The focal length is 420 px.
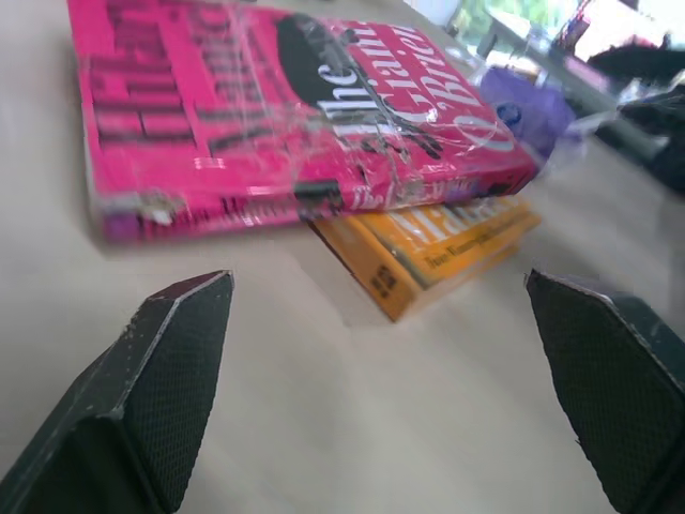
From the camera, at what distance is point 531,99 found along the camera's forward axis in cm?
41.4

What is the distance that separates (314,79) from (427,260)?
0.115 m

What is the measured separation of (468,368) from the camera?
0.682 feet

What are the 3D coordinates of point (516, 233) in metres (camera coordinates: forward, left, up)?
(0.269, -0.111, 0.016)

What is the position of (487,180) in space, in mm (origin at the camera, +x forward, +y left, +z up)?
(236, -81, 44)

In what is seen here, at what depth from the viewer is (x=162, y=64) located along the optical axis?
195mm

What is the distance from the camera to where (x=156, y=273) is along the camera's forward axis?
0.555ft

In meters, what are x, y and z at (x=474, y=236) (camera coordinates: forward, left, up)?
(0.244, -0.076, 0.013)

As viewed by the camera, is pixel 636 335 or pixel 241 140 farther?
pixel 241 140

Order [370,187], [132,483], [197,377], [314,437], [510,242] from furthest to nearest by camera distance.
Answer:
[510,242]
[370,187]
[314,437]
[197,377]
[132,483]

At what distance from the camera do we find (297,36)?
25.3 centimetres

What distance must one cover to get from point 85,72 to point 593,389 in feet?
0.691

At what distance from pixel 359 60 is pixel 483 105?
0.086 metres

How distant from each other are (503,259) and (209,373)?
253 mm

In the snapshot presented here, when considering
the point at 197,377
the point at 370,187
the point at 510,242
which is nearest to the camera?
the point at 197,377

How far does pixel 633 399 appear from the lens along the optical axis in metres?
0.065

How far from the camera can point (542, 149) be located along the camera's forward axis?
1.374 ft

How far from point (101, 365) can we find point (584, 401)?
8.2 centimetres

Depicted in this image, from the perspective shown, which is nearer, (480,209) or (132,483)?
(132,483)

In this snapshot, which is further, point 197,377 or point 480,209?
point 480,209

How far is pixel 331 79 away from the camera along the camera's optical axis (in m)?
0.234

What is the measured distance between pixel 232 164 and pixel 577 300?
0.135 m

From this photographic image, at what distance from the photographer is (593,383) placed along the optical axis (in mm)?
74
